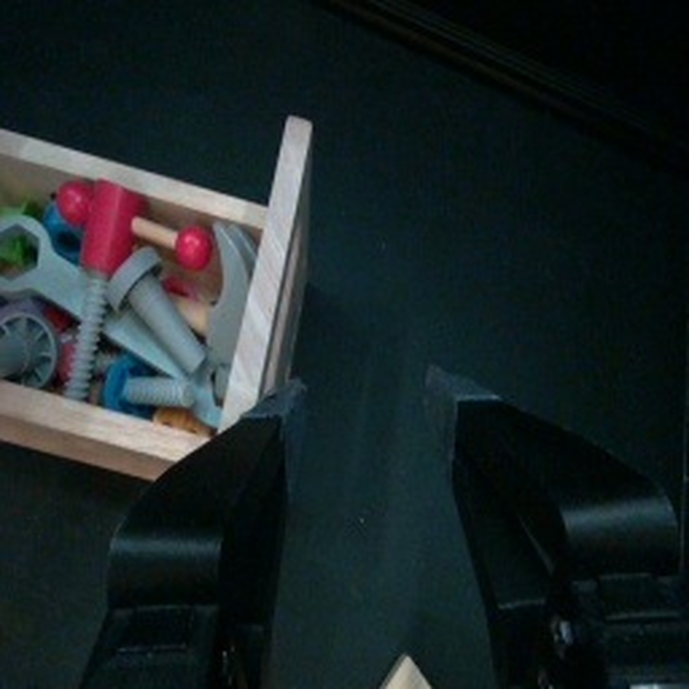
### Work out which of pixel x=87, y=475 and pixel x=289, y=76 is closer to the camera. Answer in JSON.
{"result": "pixel x=87, y=475"}

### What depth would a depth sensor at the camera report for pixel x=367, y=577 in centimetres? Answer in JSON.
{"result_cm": 27.3}

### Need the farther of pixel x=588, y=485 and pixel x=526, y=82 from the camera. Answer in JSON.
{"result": "pixel x=526, y=82"}

